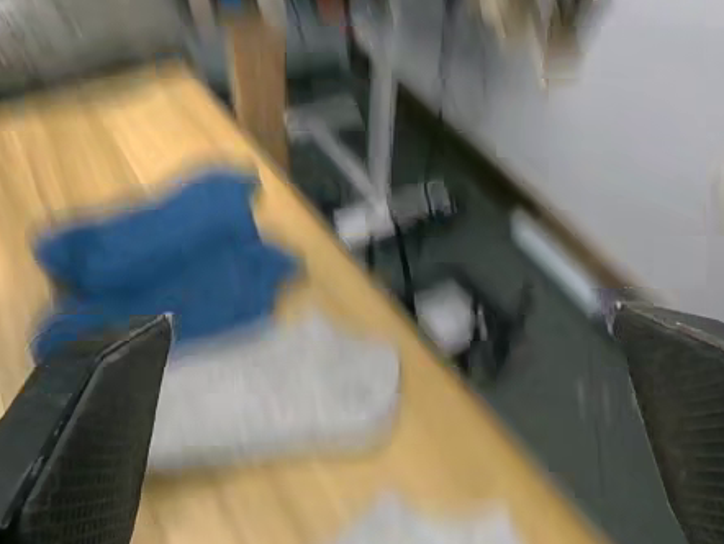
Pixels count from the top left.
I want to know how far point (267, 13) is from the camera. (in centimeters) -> 28 cm
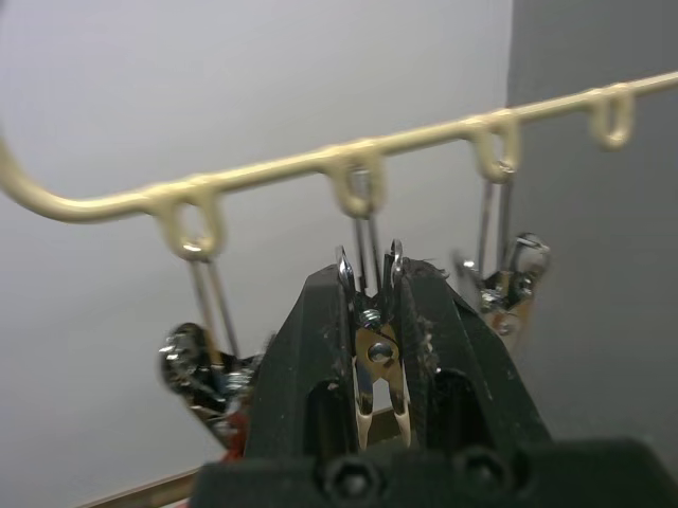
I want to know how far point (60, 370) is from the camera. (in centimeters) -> 76 cm
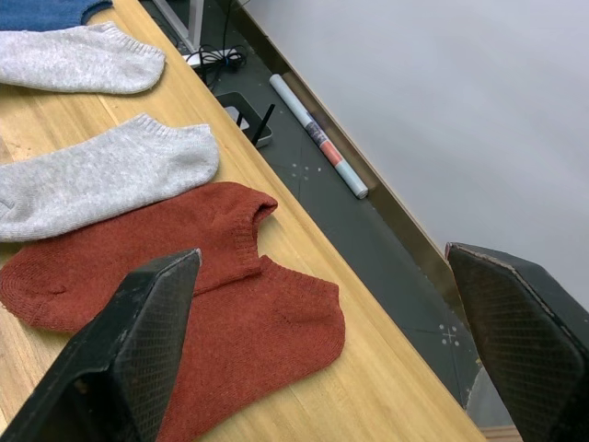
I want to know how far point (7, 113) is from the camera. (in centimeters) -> 29 cm
